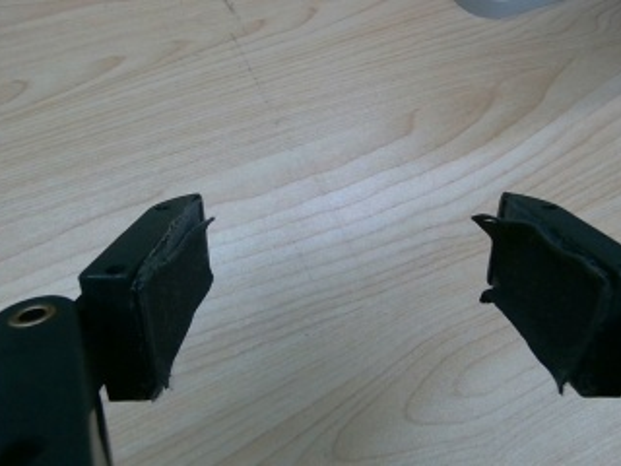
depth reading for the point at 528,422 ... 15 centimetres
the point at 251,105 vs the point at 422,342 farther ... The point at 251,105
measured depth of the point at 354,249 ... 18 centimetres
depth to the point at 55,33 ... 24 centimetres
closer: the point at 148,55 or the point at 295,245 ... The point at 295,245
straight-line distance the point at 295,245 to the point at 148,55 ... 14 centimetres
